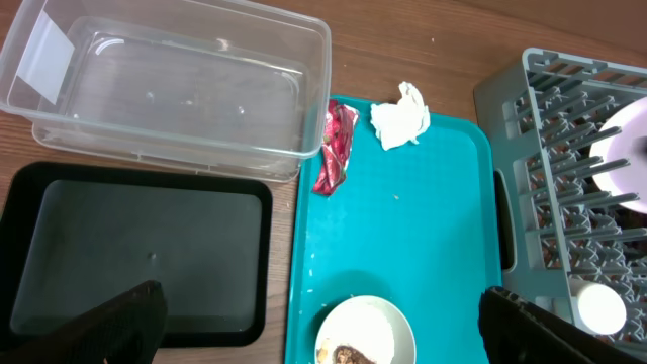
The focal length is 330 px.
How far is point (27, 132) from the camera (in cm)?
38.5
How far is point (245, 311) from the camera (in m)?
0.389
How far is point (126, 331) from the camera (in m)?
0.076
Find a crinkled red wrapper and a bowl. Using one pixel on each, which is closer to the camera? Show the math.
Crinkled red wrapper: pixel (342, 116), depth ≈ 46.3 cm
Bowl: pixel (367, 327), depth ≈ 40.6 cm
Depths: 40.6 < 46.3
Closer to the camera: bowl
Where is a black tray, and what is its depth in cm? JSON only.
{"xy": [108, 228], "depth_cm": 37.9}
